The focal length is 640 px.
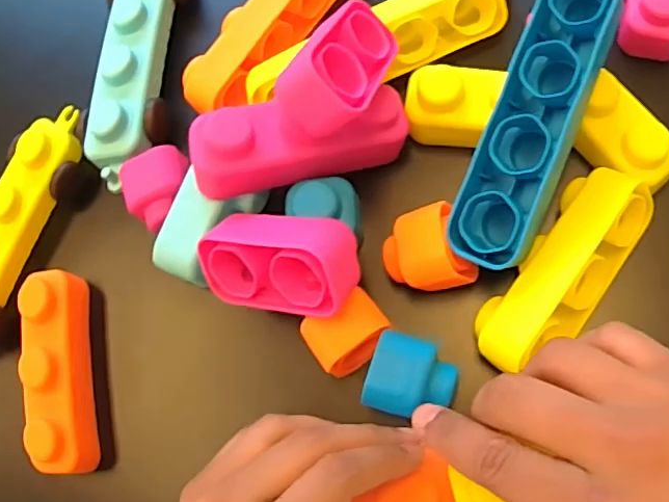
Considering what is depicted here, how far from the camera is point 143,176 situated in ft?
1.325

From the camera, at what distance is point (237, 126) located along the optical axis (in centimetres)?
35.9

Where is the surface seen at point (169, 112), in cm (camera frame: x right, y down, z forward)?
(-12.4, -9.7, 45.1)

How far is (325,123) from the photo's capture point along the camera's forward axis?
32.7 cm

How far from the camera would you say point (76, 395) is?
1.296 ft

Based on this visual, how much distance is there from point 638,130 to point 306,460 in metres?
0.268

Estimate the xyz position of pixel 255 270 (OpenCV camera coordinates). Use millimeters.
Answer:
(-43, 11, 348)

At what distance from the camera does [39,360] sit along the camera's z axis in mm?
388

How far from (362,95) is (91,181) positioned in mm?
235

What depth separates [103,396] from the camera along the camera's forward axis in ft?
1.384

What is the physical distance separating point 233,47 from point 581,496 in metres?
0.348

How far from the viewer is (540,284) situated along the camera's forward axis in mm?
335

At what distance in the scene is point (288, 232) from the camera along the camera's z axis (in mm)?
338

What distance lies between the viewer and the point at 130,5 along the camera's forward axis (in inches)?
17.61

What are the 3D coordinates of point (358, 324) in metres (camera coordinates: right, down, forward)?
(0.013, 0.040, 0.353)
